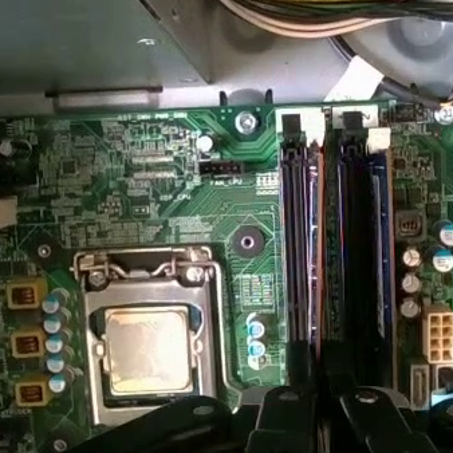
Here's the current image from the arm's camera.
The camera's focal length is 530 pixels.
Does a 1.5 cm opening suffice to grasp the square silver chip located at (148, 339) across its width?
no

